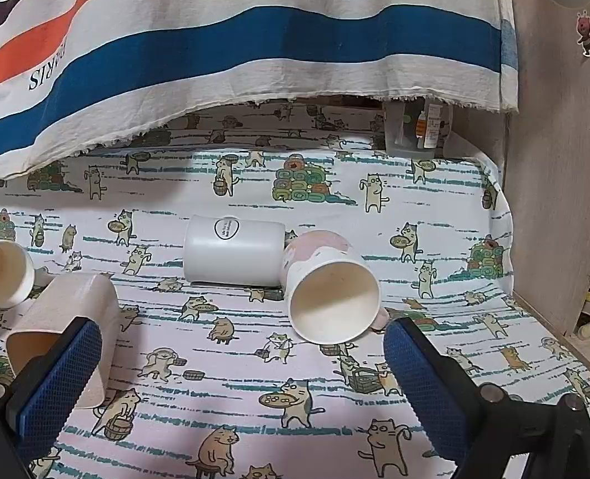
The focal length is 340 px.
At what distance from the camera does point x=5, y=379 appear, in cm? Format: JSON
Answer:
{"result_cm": 18.6}
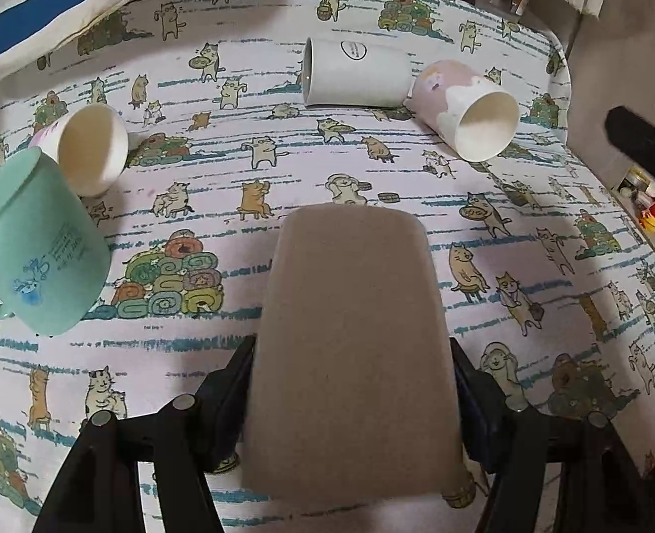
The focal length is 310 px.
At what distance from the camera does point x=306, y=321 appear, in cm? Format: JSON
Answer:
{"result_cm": 9.3}
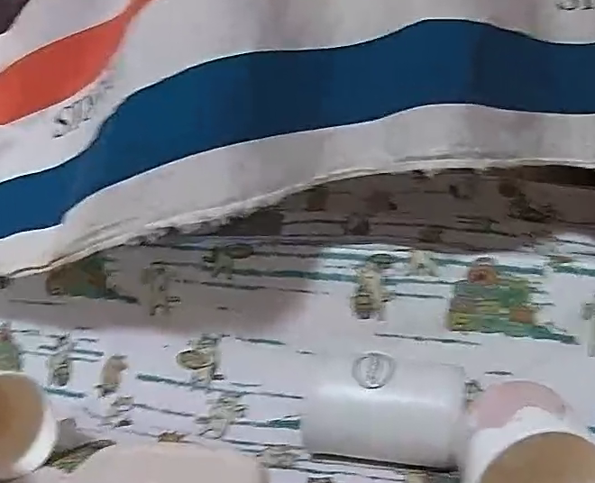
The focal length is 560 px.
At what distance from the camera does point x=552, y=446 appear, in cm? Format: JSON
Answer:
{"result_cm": 26.6}
